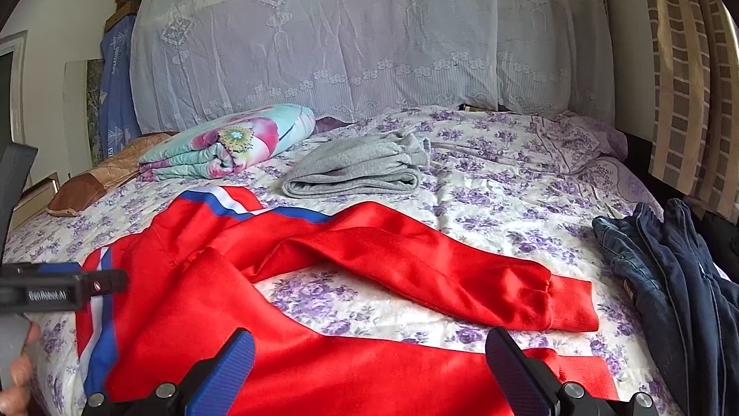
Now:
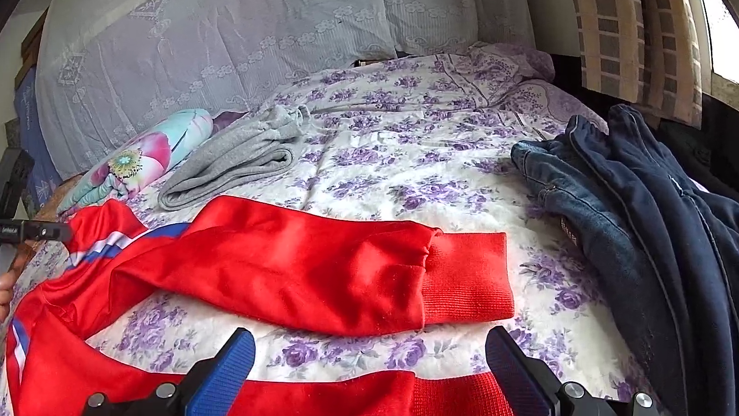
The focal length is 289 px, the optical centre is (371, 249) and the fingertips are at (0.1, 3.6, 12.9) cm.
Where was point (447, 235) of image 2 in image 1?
[556, 276]
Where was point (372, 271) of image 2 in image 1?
[515, 289]
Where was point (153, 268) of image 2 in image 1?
[335, 248]
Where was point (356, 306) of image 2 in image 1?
[511, 309]
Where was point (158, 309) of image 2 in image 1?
[319, 283]
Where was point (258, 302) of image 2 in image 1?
[442, 294]
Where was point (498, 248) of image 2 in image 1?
[587, 290]
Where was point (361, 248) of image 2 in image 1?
[505, 272]
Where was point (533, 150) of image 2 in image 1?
[611, 227]
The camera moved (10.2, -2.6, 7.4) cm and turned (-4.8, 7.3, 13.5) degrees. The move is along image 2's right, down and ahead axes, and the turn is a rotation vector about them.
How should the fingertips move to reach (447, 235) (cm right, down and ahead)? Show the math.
In image 1: (556, 276)
Lens distortion: too large to triangulate
Estimated depth ≈ 19.8 cm
Right of the camera ≈ 5.4 cm
Down from the camera ≈ -1.0 cm
From the fingertips = (right, down, depth) − fingertips = (5.4, -1.0, 19.8) − (0.1, 3.6, 12.9) = (5.3, -4.6, 6.9) cm
Between the fingers? no
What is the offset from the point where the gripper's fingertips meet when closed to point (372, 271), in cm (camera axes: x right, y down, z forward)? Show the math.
In image 1: (515, 289)
Lens distortion: too large to triangulate
Estimated depth ≈ 18.1 cm
Right of the camera = (x − centre x) × depth / focal length = (372 − 371) × 18.1 / 289 = 0.1 cm
Down from the camera = (y − centre y) × depth / focal length = (271 − 249) × 18.1 / 289 = 1.4 cm
From the fingertips = (right, down, depth) − fingertips = (0.1, 1.4, 18.1) − (0.1, 3.6, 12.9) = (0.0, -2.2, 5.2) cm
Between the fingers? no
